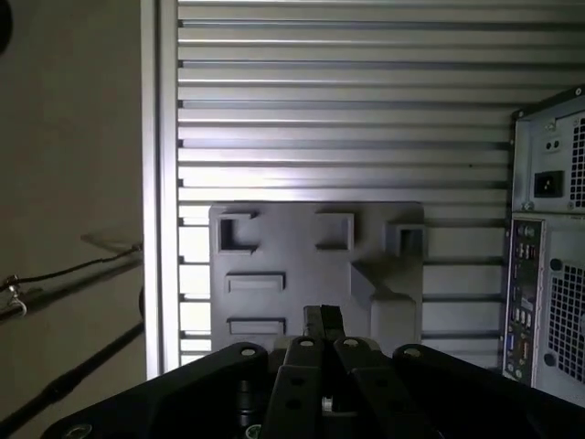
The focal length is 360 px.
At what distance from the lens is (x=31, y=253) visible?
46.52 inches

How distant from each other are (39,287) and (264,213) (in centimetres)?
36.3

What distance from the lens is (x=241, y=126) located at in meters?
0.365

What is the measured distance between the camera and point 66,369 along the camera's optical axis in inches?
46.88

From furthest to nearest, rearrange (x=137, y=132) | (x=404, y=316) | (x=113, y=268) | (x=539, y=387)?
(x=137, y=132), (x=113, y=268), (x=539, y=387), (x=404, y=316)

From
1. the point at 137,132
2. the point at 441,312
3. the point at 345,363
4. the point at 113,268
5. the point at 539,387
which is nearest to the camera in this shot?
the point at 345,363

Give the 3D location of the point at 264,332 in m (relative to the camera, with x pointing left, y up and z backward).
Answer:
(0.029, -0.109, -0.363)

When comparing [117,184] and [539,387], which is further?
[117,184]

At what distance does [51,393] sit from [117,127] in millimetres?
831

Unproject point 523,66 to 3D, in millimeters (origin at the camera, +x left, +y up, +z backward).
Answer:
(-232, 158, -360)

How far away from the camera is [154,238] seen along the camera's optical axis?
37.2 centimetres

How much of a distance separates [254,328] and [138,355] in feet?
3.281

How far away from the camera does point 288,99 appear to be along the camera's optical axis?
363 millimetres

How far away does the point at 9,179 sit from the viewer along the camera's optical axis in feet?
3.871

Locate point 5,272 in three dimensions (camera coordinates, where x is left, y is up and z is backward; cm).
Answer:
(95.5, -16.1, -118.4)

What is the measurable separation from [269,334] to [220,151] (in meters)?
0.191

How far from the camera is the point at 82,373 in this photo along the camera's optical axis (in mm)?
683

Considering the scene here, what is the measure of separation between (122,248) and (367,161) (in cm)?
103.3

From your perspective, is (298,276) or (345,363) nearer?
(345,363)

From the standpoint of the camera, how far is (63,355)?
46.74 inches

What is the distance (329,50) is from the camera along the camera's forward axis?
360 mm

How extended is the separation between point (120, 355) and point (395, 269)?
113.0cm
